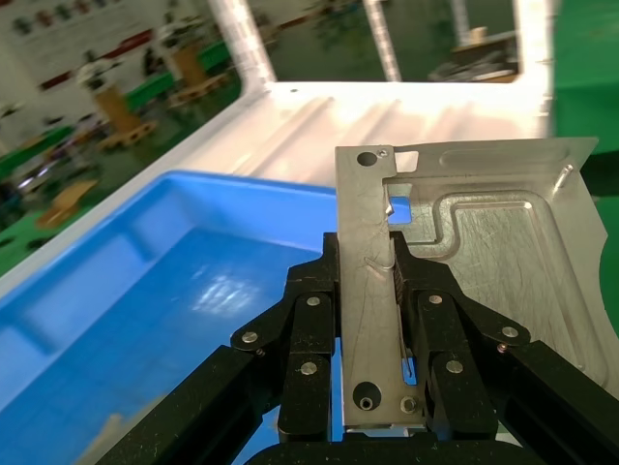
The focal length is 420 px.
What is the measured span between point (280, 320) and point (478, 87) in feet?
1.81

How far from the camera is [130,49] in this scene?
436.0cm

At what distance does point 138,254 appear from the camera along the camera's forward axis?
0.43 metres

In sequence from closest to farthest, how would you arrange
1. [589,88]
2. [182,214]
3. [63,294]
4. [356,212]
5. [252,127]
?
[356,212], [63,294], [182,214], [252,127], [589,88]

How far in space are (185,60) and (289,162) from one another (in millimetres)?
3736

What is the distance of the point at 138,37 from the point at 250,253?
15.615 ft

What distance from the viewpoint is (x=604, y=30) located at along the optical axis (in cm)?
130.2

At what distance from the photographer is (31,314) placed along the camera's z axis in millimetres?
358

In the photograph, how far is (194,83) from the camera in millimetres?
3890

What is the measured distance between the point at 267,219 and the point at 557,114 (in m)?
1.11

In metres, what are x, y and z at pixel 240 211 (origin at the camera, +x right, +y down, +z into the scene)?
(-0.068, -0.020, 0.422)

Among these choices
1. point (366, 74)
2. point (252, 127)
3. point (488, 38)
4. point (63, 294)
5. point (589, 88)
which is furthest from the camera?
point (366, 74)

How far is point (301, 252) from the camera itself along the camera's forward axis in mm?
417

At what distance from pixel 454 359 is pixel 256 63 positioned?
69.1cm

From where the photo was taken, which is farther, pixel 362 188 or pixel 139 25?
pixel 139 25

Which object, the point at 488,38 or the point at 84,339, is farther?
the point at 488,38

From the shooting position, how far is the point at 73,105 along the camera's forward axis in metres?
4.03

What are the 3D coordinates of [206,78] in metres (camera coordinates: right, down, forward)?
(-0.930, -1.396, 3.899)

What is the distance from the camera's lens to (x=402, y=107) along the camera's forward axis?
23.35 inches

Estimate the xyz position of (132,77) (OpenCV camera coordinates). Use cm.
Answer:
(-179.2, -157.5, 437.9)

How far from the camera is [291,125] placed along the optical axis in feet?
2.04

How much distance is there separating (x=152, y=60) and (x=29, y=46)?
43.03 inches

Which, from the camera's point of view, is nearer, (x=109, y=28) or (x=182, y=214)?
(x=182, y=214)
